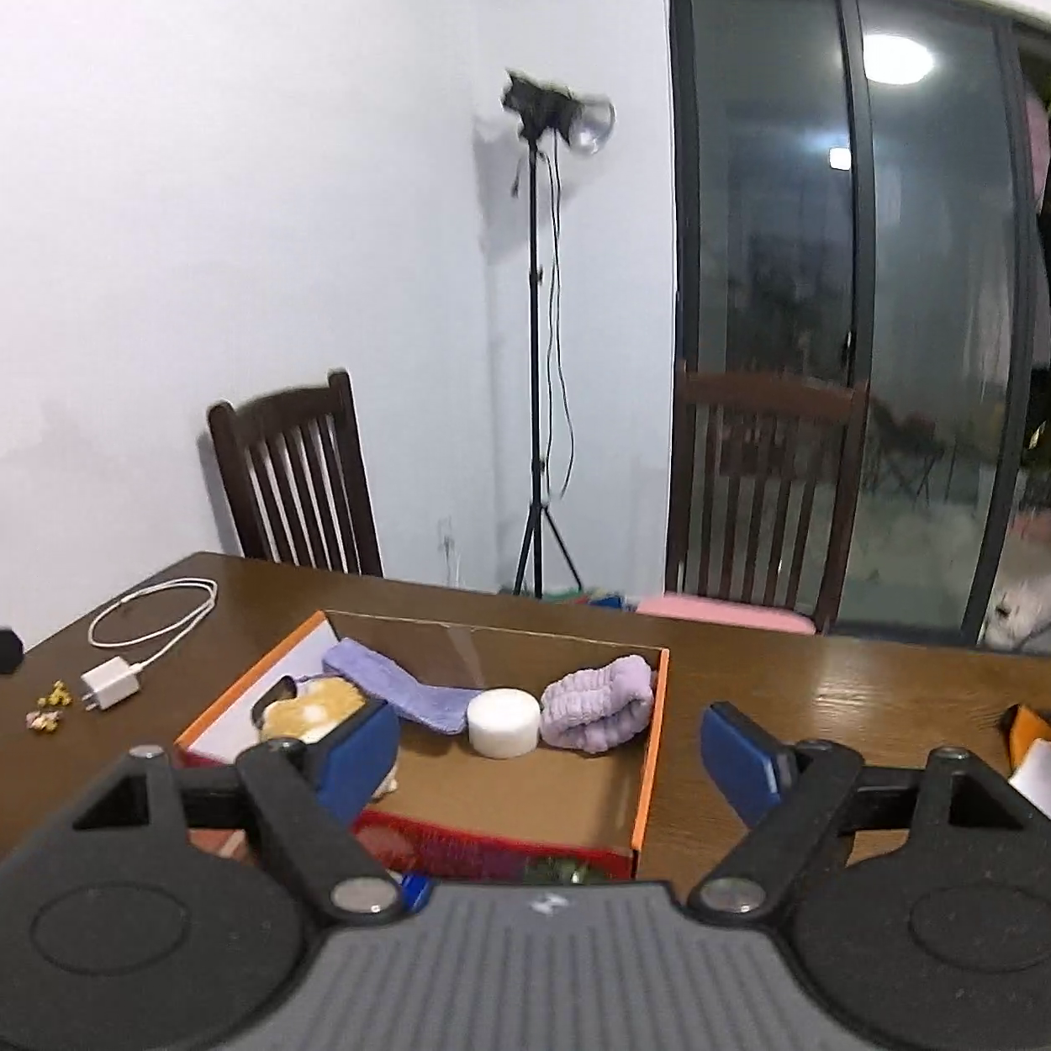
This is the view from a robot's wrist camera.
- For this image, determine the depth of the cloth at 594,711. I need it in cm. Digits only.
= 48.6
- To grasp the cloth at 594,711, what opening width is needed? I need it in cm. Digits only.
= 6.9
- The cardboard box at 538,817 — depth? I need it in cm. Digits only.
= 43.4
